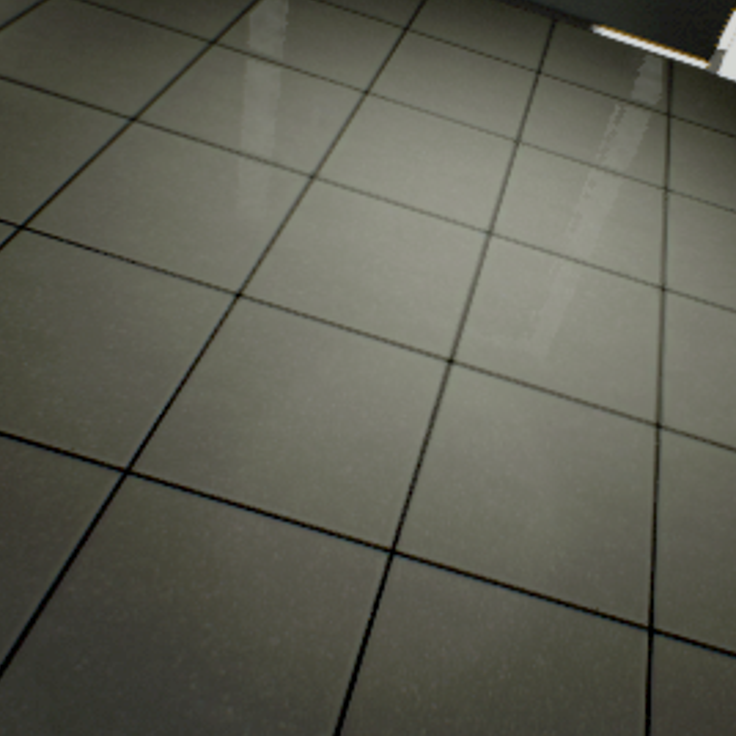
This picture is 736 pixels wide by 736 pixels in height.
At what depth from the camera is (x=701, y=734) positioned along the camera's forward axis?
1.54 meters

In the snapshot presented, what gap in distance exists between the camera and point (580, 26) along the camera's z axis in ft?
10.9

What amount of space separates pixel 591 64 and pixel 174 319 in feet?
6.51

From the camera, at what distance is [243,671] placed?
4.99ft

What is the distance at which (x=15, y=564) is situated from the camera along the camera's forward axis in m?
1.59

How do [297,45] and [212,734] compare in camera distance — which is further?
[297,45]

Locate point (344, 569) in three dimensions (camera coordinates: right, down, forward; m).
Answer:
(-0.02, 0.35, 1.65)

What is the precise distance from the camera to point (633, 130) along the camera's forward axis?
2.85 metres

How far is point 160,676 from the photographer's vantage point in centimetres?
150

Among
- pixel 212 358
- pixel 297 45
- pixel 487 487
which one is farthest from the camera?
pixel 297 45

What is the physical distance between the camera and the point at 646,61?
3229 mm

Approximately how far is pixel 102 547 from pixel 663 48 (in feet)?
9.15

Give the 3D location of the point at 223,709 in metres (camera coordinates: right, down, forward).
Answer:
(-0.20, 0.51, 1.48)

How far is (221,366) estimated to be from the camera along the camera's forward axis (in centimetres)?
192

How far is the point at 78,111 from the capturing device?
95.0 inches

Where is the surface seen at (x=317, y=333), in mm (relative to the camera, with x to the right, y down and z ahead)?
(-98, -86, 2016)

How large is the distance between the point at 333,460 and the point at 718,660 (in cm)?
81

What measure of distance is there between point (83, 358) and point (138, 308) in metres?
0.17

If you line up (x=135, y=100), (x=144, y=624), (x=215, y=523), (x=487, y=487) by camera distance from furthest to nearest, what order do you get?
(x=135, y=100) > (x=487, y=487) > (x=215, y=523) > (x=144, y=624)

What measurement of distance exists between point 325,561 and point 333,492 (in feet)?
0.47

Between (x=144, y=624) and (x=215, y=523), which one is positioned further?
(x=215, y=523)

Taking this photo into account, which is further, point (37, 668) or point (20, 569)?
point (20, 569)

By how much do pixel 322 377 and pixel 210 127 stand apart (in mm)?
925
